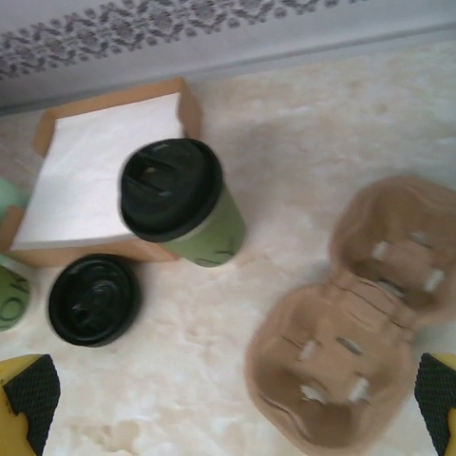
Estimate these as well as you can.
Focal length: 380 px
If you index the photo as a matrix with rows counted from the top, does the brown pulp cup carrier @ x=332, y=368 sit in an earlier row than the black lid @ x=95, y=294?
no
Calling sorted(objects, key=lambda o: o.y) on pixel coordinates with y pointing down, which is last, the brown pulp cup carrier @ x=332, y=368 or the black lid @ x=95, y=294?
the brown pulp cup carrier
If the image were rotated by four quarter turns, would the black lid @ x=95, y=294 sit on the left or right?
left
If a cover slid in from the right edge of the image, would the brown pulp cup carrier @ x=332, y=368 be hidden before or after the black lid @ x=95, y=294?
before
